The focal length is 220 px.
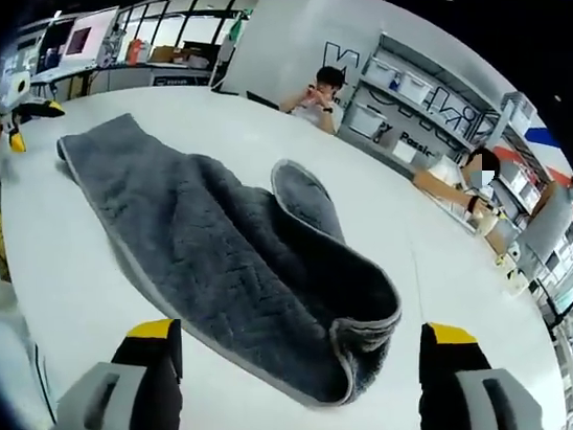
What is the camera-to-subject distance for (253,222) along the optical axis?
231 millimetres

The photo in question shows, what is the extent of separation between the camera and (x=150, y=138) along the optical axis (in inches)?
13.51

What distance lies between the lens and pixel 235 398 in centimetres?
12.5

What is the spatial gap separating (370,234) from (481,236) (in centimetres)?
104.1

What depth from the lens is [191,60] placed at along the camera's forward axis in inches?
82.14

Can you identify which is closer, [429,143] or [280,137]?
[280,137]

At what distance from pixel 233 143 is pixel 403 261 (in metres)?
0.451

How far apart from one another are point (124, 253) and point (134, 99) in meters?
0.713

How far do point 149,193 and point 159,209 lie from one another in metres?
0.033

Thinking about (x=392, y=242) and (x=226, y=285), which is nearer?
(x=226, y=285)

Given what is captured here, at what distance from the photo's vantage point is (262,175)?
424 millimetres

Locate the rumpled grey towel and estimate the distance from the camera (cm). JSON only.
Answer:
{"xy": [236, 265], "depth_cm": 20.2}

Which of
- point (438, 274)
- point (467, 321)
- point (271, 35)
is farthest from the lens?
point (271, 35)

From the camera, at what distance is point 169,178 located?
10.24 inches

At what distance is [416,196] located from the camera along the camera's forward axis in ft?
2.726

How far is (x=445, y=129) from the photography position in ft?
5.635

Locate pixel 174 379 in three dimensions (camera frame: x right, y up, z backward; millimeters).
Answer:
(-49, -68, -65)

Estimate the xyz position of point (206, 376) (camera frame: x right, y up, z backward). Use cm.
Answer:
(-6.6, -12.7, -13.2)
